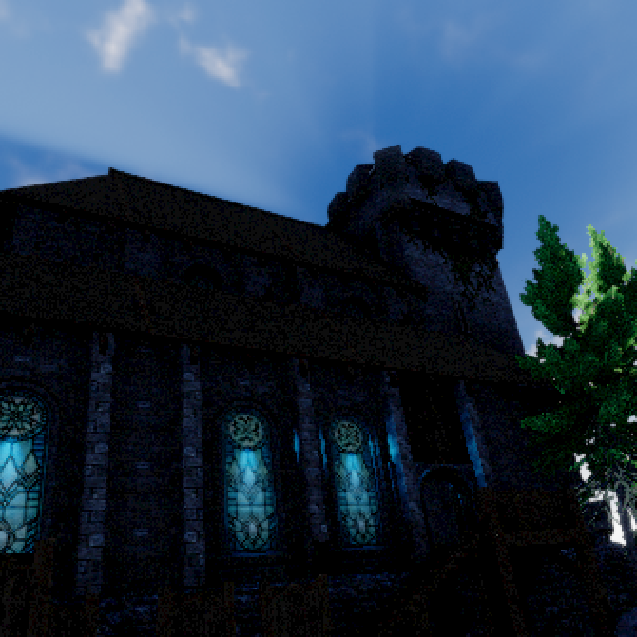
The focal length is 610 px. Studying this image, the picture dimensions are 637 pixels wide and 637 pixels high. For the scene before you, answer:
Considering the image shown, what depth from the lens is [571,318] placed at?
787 inches

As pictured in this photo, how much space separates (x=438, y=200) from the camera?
29879 millimetres

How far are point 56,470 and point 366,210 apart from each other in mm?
21045

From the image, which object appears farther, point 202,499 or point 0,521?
point 202,499

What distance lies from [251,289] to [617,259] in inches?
611

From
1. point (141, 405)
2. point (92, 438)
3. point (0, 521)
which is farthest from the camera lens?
point (141, 405)

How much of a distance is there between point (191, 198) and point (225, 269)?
5872mm

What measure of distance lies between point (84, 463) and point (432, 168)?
2255cm

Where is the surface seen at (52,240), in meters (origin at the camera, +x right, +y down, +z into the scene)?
(-7.82, -2.30, 20.03)

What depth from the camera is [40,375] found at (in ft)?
47.5

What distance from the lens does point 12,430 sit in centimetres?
1368

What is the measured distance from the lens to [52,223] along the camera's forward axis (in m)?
20.4

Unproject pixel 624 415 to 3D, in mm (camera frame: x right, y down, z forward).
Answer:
(9083, 2847, 16727)

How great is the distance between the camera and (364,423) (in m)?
17.6

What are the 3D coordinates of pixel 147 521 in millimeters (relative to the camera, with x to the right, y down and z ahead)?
(-3603, 4430, 13671)

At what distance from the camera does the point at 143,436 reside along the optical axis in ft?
48.2

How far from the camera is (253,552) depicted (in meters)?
14.3

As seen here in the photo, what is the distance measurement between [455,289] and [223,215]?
35.0 feet

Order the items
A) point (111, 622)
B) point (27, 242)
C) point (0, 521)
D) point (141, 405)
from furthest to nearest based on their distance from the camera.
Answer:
1. point (27, 242)
2. point (141, 405)
3. point (0, 521)
4. point (111, 622)

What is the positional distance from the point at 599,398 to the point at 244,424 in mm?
10789

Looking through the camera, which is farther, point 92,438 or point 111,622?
point 92,438

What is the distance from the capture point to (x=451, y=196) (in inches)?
1206

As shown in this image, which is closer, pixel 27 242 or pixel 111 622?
pixel 111 622
